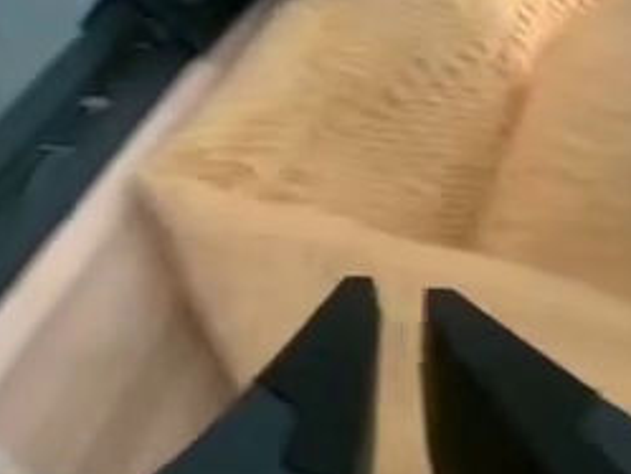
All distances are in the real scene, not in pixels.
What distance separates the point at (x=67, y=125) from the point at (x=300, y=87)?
4.8 cm

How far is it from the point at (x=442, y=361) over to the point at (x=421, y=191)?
9.6 cm

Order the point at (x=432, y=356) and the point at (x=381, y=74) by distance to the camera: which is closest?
the point at (x=432, y=356)

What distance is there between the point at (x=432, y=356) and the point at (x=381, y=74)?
10.0 cm

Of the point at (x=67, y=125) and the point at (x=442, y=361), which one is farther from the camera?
the point at (x=67, y=125)

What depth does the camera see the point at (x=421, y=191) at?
18.1 cm

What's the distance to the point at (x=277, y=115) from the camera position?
16.5 cm

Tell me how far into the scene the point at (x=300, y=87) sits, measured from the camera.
16.9 cm

